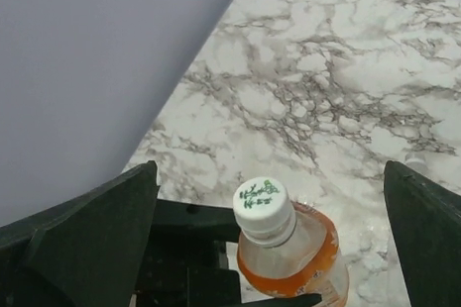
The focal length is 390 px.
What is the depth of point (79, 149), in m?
0.721
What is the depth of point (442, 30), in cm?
63.5
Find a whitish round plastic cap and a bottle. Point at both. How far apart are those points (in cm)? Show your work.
Whitish round plastic cap: pixel (262, 204), depth ≈ 19.7 cm
Bottle: pixel (288, 253), depth ≈ 21.9 cm
Difference across the image ≈ 3.5 cm
Depth difference = 21.9 − 19.7 = 2.2 cm
Total distance = √(difference across the image² + depth difference²) = √(3.5² + 2.2²) = 4.1 cm
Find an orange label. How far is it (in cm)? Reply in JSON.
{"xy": [303, 282], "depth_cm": 23.3}
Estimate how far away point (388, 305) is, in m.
0.491
